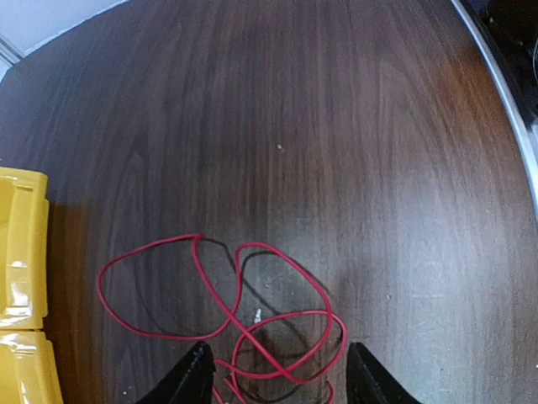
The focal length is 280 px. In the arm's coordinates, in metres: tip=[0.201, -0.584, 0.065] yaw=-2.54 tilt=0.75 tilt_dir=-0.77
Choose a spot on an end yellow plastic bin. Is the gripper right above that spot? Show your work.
End yellow plastic bin: at (32, 236)
Where the gripper would land: (296, 338)
Error right in the picture: about -0.186 m
Error up in the picture: about 0.050 m
Picture right, in the arm's axes = (cos(yaw), sin(yaw)) = (cos(-2.54), sin(-2.54)) = (-0.824, -0.566)
Picture up, in the arm's axes = (-sin(yaw), cos(yaw)) = (0.566, -0.824)
Move = error right * picture right + error up * picture up = -0.186 * (-0.824, -0.566) + 0.050 * (0.566, -0.824) = (0.182, 0.064) m
Target = tip + move = (0.201, -0.584) + (0.182, 0.064) = (0.383, -0.520) m
Distance to move = sqrt(0.182^2 + 0.064^2) = 0.193 m
Lined up (within 0.02 m)? 0.193 >= 0.02, so no
